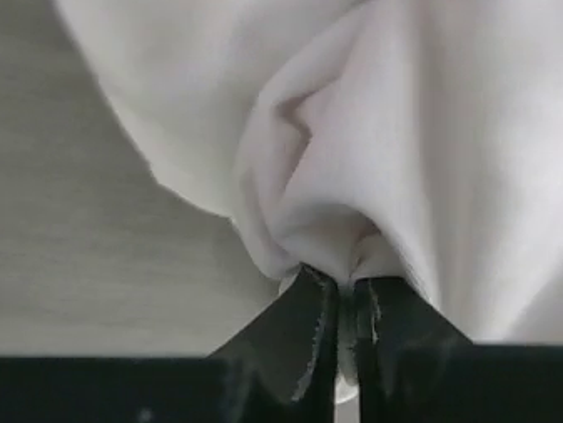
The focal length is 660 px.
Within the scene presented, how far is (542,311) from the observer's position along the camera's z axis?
0.13 metres

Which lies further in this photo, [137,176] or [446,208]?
[137,176]

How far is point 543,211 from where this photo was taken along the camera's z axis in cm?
12.3

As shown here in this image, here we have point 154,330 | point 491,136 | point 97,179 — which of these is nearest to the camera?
point 491,136

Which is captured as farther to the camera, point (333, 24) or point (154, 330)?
point (154, 330)

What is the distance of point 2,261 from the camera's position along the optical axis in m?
0.15

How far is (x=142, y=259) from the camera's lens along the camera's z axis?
15.8cm

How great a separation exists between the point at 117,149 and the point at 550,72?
3.56 inches

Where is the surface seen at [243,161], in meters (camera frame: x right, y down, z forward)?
(-0.008, -0.010, 0.137)

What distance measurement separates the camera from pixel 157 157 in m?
0.14

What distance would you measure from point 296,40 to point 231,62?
0.01 meters

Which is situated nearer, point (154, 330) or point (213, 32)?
point (213, 32)

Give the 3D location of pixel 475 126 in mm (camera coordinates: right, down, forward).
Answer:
(36, -16, 119)

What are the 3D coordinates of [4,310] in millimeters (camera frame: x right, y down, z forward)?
(-62, 22, 158)

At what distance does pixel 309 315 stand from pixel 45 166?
7.4 cm

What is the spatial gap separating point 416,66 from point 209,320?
8.5 cm

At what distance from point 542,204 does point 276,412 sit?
0.09m

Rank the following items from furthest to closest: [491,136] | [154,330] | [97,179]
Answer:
1. [154,330]
2. [97,179]
3. [491,136]

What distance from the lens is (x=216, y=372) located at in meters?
0.04

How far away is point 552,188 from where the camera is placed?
0.400 feet

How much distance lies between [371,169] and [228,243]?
5.3cm

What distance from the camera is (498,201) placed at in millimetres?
120

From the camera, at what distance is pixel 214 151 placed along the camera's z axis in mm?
143
